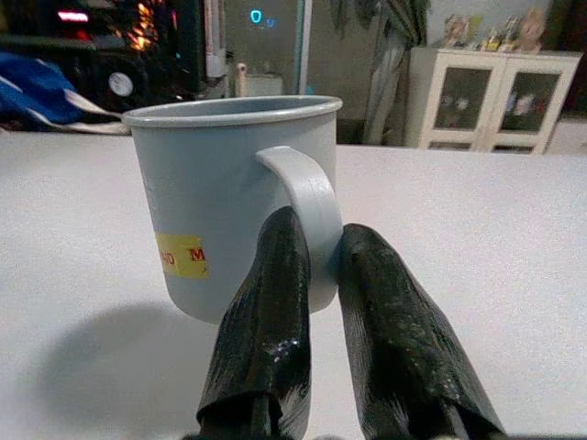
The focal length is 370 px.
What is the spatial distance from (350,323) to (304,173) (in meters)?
0.041

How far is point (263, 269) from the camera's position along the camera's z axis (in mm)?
73

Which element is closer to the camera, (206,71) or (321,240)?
(321,240)

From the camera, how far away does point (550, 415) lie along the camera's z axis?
0.172 metres

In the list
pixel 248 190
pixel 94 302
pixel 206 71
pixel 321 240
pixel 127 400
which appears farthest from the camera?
pixel 206 71

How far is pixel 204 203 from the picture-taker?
127 mm

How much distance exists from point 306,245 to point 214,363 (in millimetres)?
35

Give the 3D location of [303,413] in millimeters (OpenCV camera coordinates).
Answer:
(2, 35, 65)

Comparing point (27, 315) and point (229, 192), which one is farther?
point (27, 315)

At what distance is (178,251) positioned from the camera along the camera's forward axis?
144 mm

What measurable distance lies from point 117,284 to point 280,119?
18.3 cm

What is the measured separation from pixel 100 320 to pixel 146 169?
12.2cm

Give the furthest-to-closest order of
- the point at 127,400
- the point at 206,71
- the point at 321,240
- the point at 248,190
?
the point at 206,71
the point at 127,400
the point at 248,190
the point at 321,240

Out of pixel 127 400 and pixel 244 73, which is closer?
pixel 127 400

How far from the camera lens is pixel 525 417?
0.559 feet

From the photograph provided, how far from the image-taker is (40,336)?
0.652 feet

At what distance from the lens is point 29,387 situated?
171 mm

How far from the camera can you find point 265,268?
0.073 meters

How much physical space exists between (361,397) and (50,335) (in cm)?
19.8

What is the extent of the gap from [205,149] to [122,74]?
2.823 ft

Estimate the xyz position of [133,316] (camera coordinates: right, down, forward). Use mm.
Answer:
(-93, 59, 215)

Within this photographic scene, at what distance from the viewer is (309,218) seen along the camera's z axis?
91mm

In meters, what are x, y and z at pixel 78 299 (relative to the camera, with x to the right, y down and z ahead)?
(-0.131, 0.051, 0.227)
